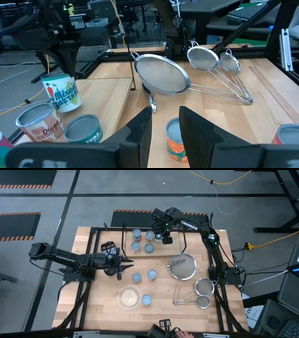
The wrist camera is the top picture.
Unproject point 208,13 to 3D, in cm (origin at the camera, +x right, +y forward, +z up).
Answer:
(32.6, 85.5, 41.2)

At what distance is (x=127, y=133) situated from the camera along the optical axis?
0.066 meters

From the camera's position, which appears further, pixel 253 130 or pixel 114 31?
pixel 114 31

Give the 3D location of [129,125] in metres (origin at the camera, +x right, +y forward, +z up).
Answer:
(-0.010, 0.074, -0.020)

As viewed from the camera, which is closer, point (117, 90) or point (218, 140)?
point (218, 140)

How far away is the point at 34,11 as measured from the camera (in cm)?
23.4

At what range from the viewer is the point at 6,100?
1.978 meters

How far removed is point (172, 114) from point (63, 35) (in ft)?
0.979

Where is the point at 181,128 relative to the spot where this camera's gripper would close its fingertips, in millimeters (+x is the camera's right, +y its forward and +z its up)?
(10, -12, -9)

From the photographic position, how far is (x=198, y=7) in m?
0.925

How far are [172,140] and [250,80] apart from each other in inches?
14.84

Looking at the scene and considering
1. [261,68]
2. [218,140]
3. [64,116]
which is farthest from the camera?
[261,68]

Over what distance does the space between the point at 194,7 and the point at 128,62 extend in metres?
0.580

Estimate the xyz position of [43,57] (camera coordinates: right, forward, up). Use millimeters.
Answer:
(-1755, 2465, 460)

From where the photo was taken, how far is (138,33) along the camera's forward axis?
346.5 centimetres

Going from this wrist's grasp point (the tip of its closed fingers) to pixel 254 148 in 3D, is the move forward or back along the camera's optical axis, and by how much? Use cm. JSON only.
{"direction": "back", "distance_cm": 7.1}

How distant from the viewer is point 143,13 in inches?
132.63

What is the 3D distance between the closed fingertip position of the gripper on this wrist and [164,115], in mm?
291

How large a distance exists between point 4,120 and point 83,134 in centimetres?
207.9

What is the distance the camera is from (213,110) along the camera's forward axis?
393mm

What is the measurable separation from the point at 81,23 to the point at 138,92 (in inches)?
66.97

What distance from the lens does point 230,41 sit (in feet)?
1.944

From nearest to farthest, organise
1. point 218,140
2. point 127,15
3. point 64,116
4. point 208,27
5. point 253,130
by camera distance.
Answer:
1. point 218,140
2. point 253,130
3. point 64,116
4. point 208,27
5. point 127,15

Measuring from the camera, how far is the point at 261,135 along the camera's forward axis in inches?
12.51

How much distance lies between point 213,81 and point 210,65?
0.070 metres

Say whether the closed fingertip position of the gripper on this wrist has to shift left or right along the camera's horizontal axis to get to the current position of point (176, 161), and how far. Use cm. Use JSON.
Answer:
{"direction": "right", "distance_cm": 4.0}

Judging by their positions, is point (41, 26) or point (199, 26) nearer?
point (41, 26)
